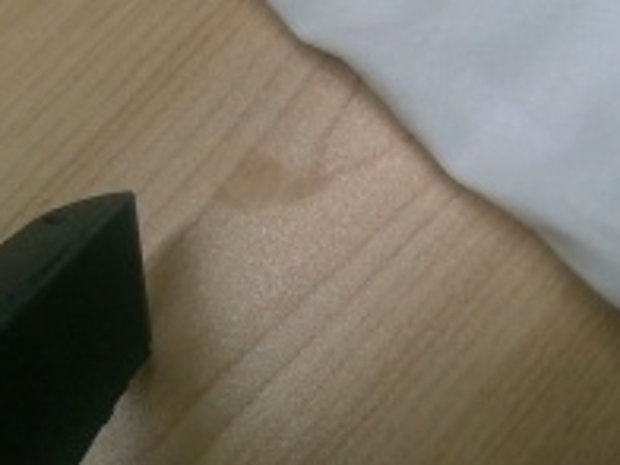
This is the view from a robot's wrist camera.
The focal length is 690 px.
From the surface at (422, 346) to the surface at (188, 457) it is 3.7 cm.
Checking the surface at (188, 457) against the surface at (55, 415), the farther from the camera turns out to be the surface at (188, 457).
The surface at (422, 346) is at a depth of 10.3 cm.
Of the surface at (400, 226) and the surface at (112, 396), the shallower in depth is the surface at (112, 396).
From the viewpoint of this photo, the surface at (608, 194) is 10.4 cm away.
